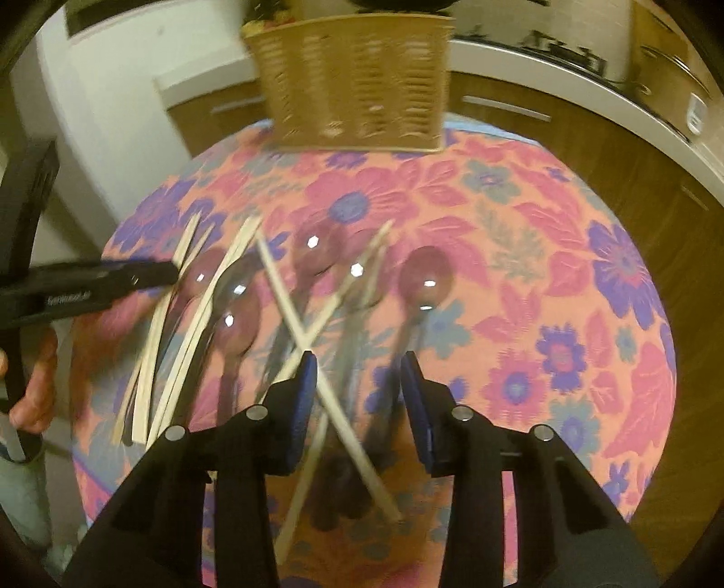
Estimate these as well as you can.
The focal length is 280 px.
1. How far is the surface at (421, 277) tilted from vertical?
Roughly 89 degrees.
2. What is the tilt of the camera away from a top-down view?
Roughly 32 degrees.
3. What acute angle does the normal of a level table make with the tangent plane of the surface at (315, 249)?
Roughly 90 degrees.
